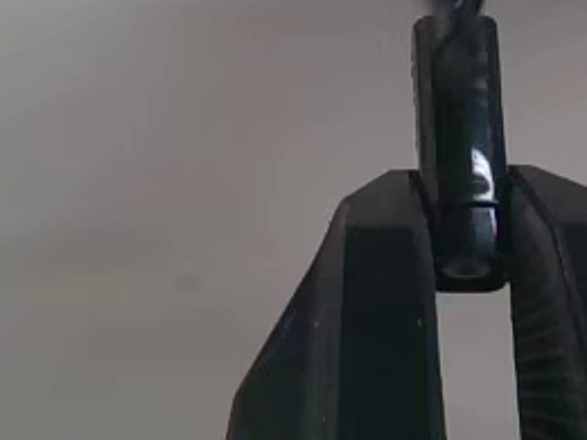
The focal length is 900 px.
how far away is the cap located at [457, 125] from the camera in this shot Depth: 10.0 centimetres.
Can you tell how far point [414, 262] is from the camera? Somewhere near 7.5 centimetres.
Guess how far point [556, 210] is from the lens. Close to 8.1 centimetres.
If you measured from the camera, would point [432, 147] or point [565, 269] be closer? Point [565, 269] sits closer.
I want to know how far the cap located at [457, 125] is from point [432, 147]. Estimated: 0.4 centimetres.
what's the real distance point [565, 269] to point [556, 210] Approximately 1.0 centimetres.
Please report the distance between the lens and point [531, 199]. 8.6 centimetres, roughly.
